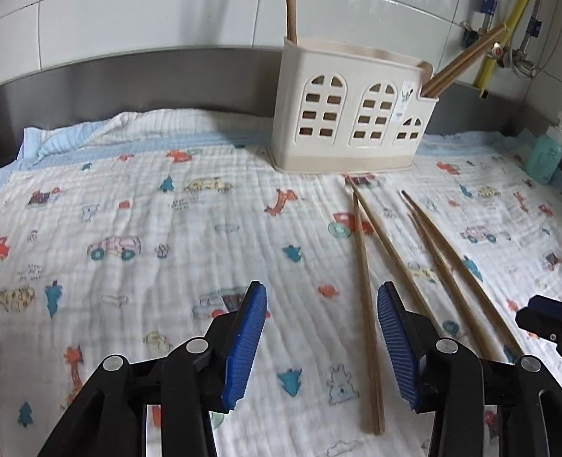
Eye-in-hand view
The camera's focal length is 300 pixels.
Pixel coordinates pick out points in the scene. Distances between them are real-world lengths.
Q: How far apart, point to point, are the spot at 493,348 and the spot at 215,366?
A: 22.3 cm
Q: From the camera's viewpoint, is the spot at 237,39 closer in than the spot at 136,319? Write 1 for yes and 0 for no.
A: 0
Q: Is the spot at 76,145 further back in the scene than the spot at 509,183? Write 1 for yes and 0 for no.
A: 0
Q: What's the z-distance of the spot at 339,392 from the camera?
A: 16.3 cm
